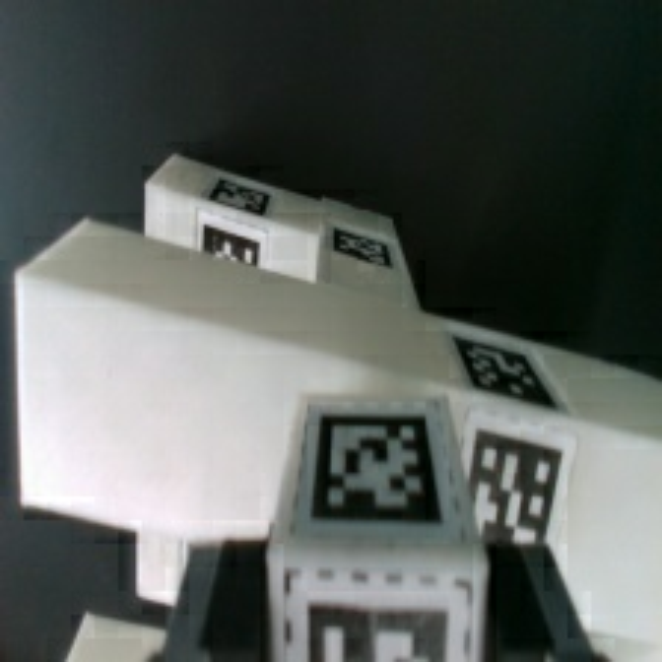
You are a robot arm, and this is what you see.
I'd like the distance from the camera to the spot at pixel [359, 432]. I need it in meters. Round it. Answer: 0.08 meters
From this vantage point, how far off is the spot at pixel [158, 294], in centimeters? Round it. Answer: 11 centimeters
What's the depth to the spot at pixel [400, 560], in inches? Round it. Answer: 3 inches
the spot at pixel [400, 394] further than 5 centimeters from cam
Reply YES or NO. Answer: YES
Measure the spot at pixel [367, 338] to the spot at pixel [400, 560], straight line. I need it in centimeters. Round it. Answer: 5 centimeters
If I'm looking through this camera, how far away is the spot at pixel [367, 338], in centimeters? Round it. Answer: 11 centimeters
